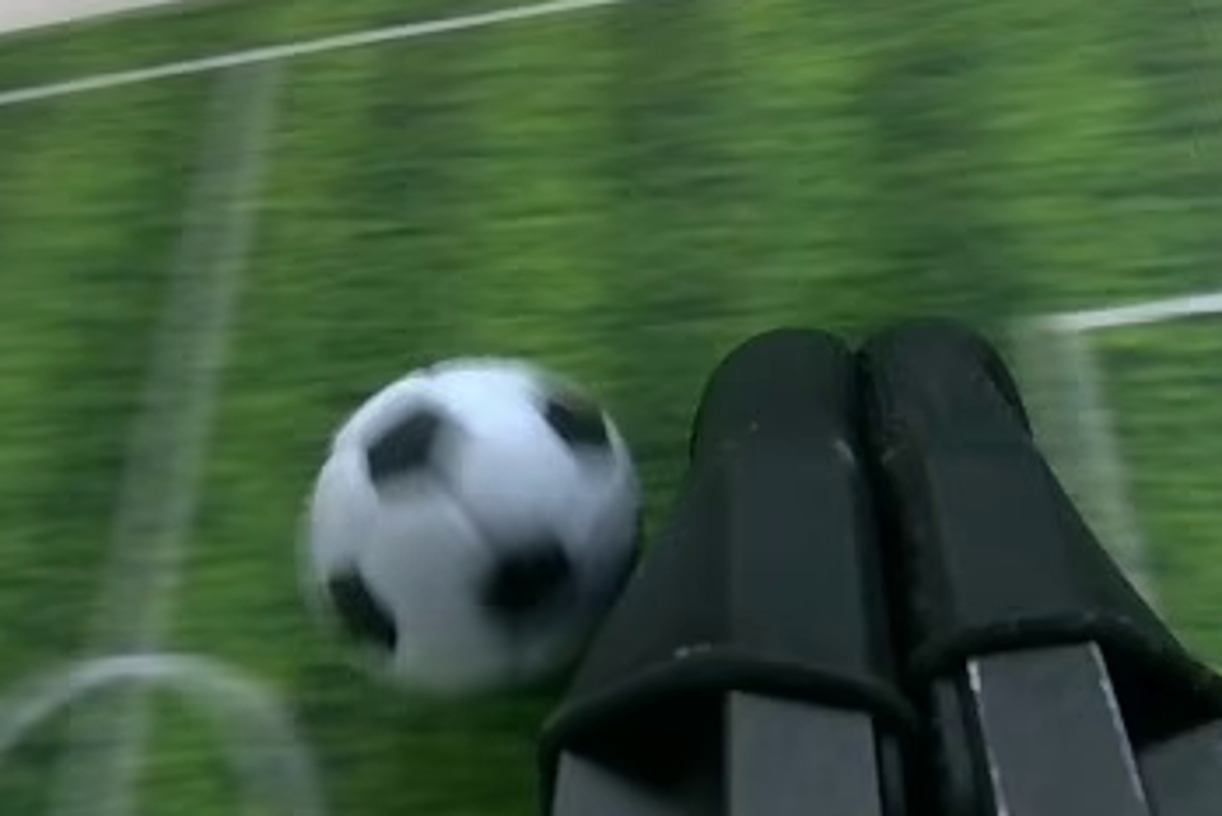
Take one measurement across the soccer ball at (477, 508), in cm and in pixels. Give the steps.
Real size: about 2.4 cm
Opposite edges: (376, 675), (555, 382)
Apparent size = sqrt((555 - 376)^2 + (675 - 382)^2) = 343 px
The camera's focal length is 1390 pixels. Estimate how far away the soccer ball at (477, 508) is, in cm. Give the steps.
Distance = focal length * real size / apparent size = 1390 * 2.4 / 343 = 9.7 cm
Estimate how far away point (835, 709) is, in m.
0.063
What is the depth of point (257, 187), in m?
0.139
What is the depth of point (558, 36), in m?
0.144
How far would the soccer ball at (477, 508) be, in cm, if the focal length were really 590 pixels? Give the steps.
Distance = focal length * real size / apparent size = 590 * 2.4 / 343 = 4.1 cm
